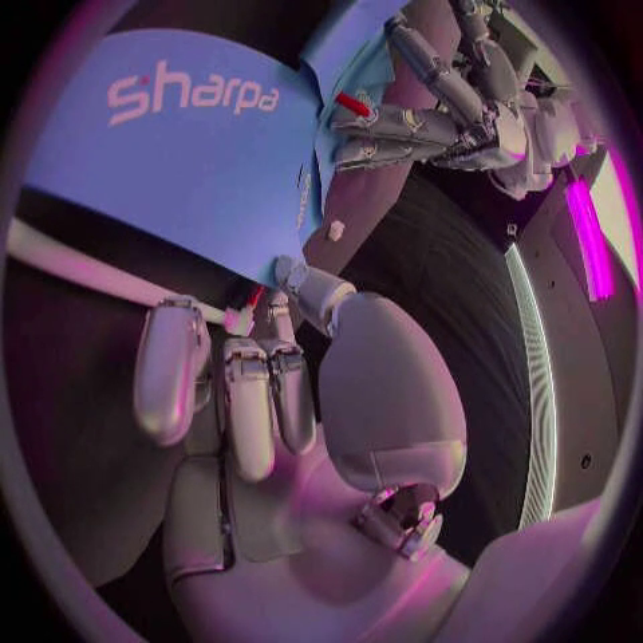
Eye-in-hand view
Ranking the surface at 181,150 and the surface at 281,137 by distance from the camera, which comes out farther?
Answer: surface at 281,137
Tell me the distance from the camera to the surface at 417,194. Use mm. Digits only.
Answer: 1527
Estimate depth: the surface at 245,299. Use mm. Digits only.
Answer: 147
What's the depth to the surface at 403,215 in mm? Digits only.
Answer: 1308
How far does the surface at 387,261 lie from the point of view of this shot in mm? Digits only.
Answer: 1036
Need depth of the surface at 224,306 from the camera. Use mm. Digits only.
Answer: 127
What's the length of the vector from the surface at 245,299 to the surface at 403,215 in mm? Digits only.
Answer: 1558
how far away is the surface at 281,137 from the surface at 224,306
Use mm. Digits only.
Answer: 101
